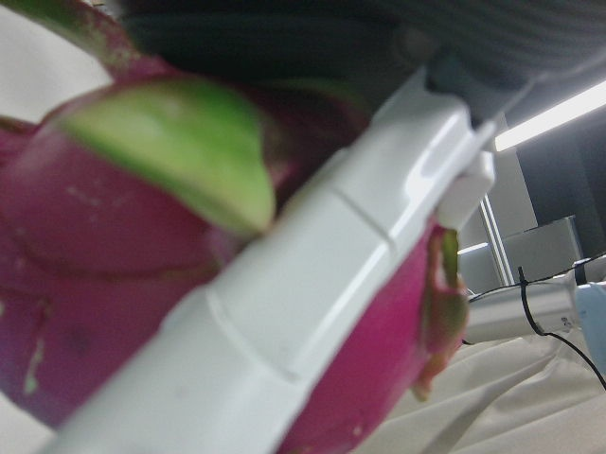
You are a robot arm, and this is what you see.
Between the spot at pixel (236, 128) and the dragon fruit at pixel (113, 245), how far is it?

around 3.2cm

